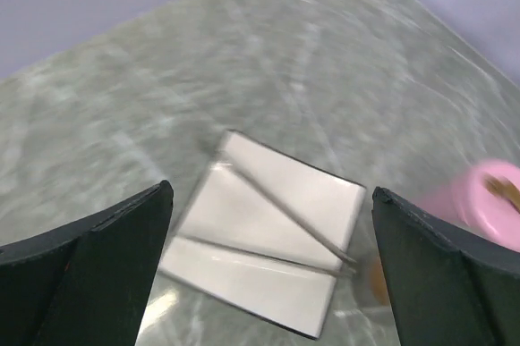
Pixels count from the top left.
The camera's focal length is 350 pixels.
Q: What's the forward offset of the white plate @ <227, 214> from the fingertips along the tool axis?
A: about 151 mm
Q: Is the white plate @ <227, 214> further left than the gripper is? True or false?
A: true
